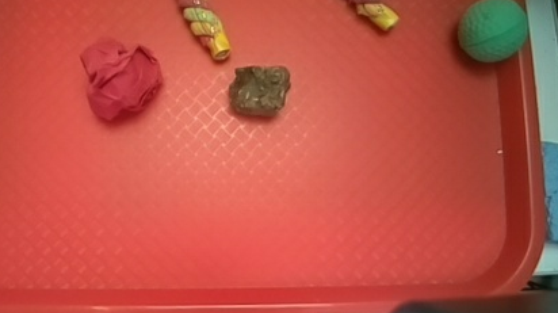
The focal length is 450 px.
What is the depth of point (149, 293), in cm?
28.0
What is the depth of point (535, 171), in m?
0.275
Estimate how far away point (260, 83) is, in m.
0.267
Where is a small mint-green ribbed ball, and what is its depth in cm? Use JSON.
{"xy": [492, 29], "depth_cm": 26.2}
